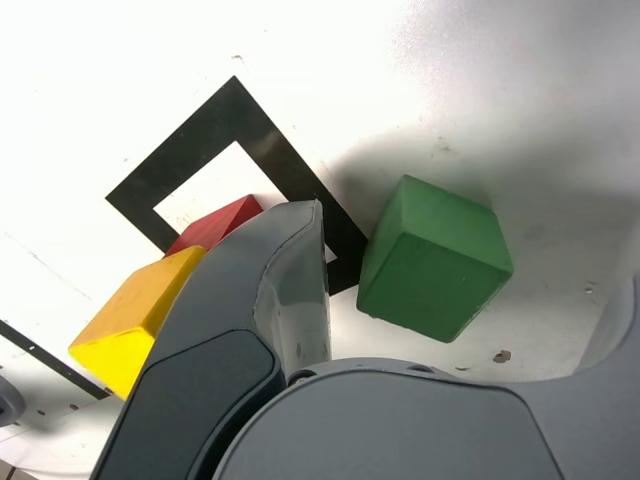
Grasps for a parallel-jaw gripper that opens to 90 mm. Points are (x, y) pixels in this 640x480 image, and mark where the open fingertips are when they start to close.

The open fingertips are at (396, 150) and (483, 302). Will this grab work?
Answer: Yes

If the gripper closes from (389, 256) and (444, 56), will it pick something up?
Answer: No

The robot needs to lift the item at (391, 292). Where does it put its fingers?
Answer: [[321, 222], [526, 272]]

